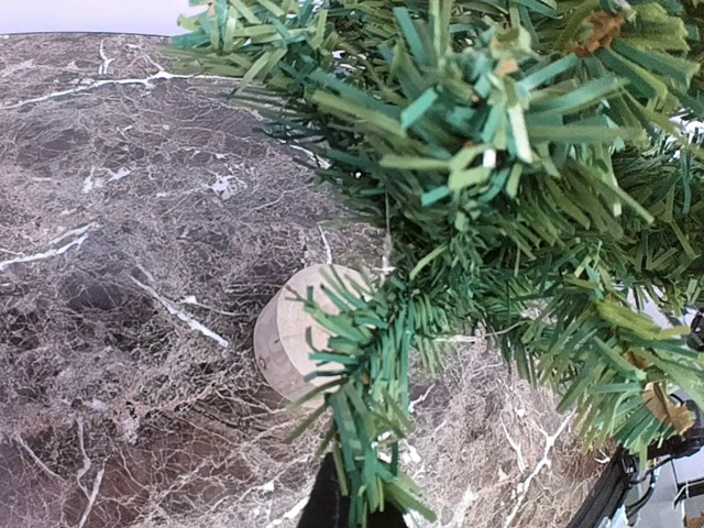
the stump near (288, 342) observed depth = 22.6 centimetres.
the spot at (351, 256) depth estimate = 34.8 centimetres.
the spot at (631, 455) camera range = 43.1 centimetres.
line length the spot at (262, 471) to the stump near (288, 342) = 9.1 centimetres.
further back: the spot at (215, 361) or the spot at (153, 502) = The spot at (215, 361).
the spot at (172, 228) observed depth = 26.9 centimetres.
the spot at (36, 392) or the spot at (262, 471) in front = The spot at (36, 392).
